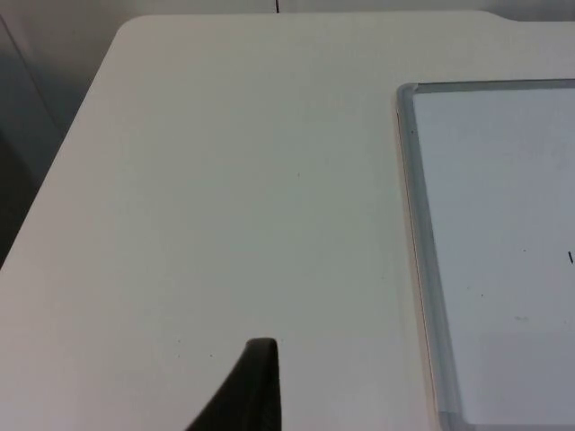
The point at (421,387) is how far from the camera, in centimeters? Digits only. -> 39.2
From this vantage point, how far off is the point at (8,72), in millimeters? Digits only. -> 844
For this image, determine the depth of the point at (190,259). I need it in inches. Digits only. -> 18.7
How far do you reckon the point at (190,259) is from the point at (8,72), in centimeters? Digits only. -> 56.6
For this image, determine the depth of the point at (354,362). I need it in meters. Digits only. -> 0.407
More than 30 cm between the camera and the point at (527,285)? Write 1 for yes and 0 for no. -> 1
